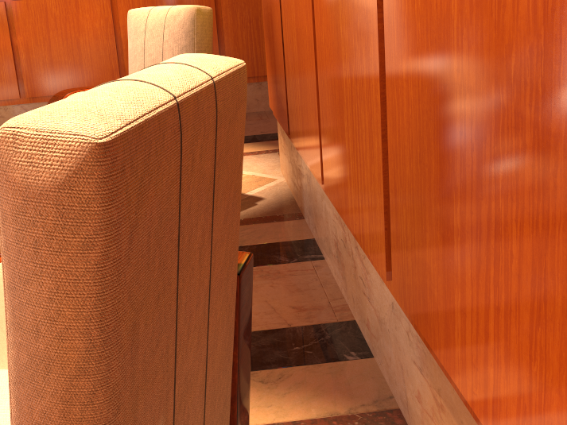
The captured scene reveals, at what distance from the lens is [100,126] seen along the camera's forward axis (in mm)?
634

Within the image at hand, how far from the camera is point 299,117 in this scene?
9.00 ft

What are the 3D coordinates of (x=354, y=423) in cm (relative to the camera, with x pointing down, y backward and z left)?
(51, -177, -17)

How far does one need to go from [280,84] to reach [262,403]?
5.76 feet

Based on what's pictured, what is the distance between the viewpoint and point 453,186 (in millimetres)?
1130

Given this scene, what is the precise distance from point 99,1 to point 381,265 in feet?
14.1

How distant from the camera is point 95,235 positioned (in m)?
0.64

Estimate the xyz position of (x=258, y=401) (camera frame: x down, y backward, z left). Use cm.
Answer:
(49, -188, 7)

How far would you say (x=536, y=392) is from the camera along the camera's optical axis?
0.93m

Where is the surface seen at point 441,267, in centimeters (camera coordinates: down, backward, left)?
(9, -124, -27)

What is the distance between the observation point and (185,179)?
0.85 metres

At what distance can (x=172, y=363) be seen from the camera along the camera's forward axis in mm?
902

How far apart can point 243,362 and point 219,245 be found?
36cm

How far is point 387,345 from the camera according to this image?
1.87m

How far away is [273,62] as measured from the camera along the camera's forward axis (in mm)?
3437

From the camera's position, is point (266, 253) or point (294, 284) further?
point (266, 253)

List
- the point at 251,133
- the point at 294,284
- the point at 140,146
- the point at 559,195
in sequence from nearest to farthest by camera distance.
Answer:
1. the point at 140,146
2. the point at 559,195
3. the point at 294,284
4. the point at 251,133

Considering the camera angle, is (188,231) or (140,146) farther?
(188,231)

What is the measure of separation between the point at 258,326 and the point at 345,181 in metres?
0.58

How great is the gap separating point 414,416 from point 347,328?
1.82 ft

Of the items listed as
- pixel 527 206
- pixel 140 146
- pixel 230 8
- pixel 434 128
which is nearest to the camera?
pixel 140 146

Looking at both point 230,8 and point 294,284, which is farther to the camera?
point 230,8

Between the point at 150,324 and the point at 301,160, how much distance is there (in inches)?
91.3
